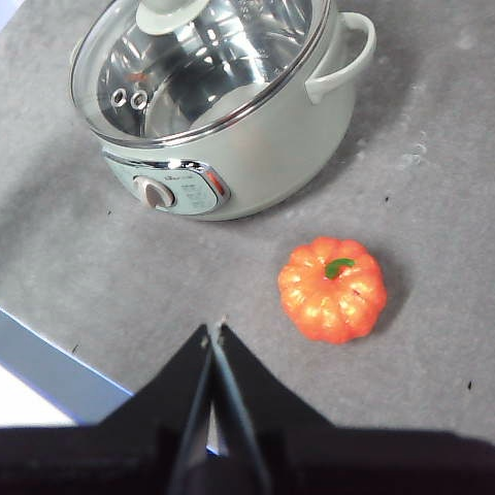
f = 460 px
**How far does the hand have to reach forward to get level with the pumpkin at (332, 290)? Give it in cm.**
19.0

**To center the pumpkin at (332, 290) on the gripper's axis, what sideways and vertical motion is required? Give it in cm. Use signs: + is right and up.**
[+8.8, -8.1]

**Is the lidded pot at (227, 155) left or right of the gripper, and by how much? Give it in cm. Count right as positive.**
+1.1

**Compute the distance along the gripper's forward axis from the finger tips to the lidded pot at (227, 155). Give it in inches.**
9.7

